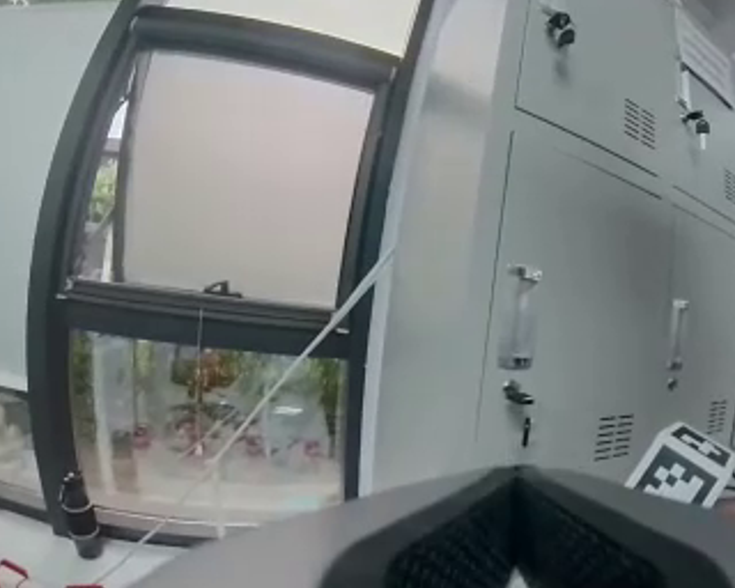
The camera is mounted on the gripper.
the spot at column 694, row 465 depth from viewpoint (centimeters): 15.6
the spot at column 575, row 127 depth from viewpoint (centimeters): 34.1
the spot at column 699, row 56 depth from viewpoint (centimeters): 37.9
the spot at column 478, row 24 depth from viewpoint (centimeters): 42.0
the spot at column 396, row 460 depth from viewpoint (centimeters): 53.1
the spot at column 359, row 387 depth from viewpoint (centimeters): 98.9
